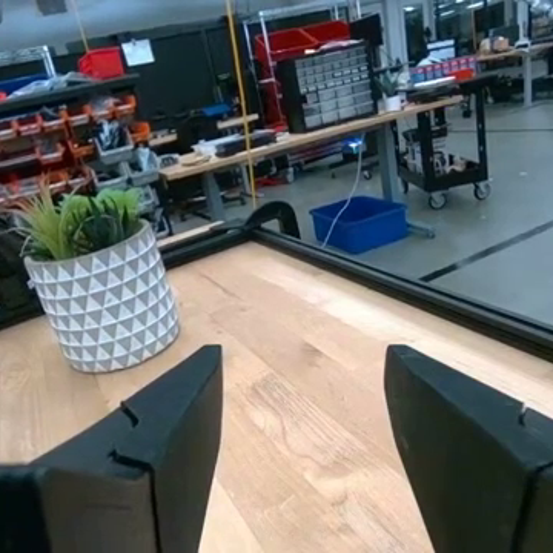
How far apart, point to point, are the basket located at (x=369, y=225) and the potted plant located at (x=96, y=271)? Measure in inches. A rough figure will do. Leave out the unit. 97
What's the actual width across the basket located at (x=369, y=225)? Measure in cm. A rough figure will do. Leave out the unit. 53
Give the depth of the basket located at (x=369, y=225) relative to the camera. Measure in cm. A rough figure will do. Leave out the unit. 278
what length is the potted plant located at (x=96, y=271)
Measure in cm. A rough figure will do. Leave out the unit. 18
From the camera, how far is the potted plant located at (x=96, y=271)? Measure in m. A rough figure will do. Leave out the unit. 0.46
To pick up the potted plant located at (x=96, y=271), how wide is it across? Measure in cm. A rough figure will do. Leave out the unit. 12
